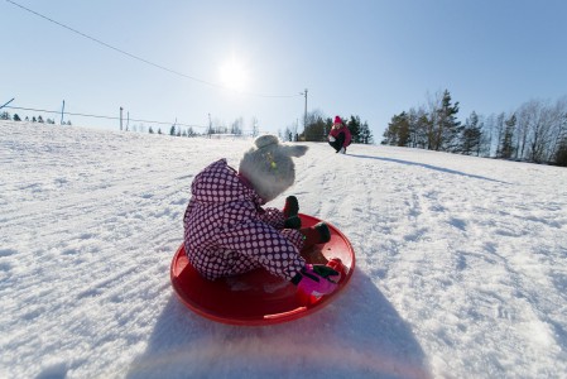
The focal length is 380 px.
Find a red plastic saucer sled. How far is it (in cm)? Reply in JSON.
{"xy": [259, 287], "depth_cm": 133.9}
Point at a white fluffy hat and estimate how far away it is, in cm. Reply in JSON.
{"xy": [270, 166], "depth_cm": 131.8}
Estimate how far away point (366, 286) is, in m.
1.392
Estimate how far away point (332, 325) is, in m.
1.174
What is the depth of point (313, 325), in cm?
117.6
